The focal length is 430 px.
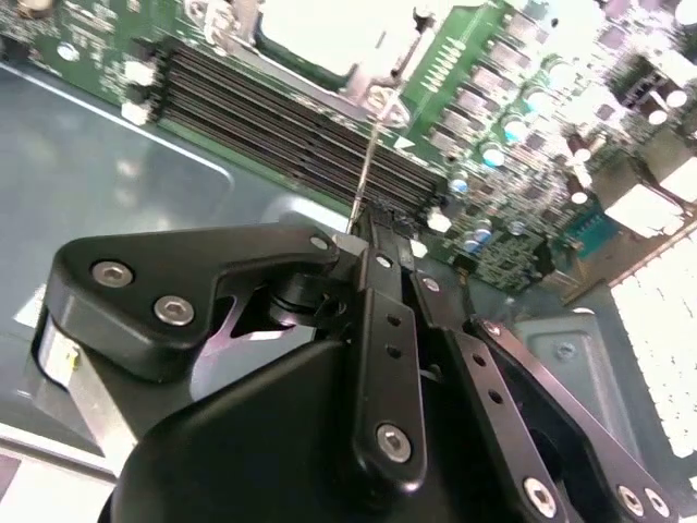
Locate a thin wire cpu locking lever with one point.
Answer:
(370, 153)

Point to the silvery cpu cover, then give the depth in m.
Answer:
(346,33), 0.165 m

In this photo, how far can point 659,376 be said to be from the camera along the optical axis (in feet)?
0.506

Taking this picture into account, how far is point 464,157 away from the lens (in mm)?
200

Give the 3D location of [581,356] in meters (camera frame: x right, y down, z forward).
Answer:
(0.096, 0.040, 0.176)

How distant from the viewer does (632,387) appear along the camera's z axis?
0.161 m

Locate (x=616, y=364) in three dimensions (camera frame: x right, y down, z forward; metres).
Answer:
(0.108, 0.042, 0.171)

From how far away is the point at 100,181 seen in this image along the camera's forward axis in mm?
183

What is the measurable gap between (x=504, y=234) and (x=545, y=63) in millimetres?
87

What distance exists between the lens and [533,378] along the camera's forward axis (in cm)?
10.3

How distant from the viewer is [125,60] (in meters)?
0.194

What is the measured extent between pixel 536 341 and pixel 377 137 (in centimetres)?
11.6

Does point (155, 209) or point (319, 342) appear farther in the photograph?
point (155, 209)

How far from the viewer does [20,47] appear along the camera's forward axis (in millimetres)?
198

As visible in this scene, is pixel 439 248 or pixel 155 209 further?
pixel 439 248

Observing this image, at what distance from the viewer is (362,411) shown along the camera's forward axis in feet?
0.212

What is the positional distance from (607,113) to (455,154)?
0.204ft

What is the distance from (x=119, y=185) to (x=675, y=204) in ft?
0.748

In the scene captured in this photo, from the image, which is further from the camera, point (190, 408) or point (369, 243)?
point (369, 243)
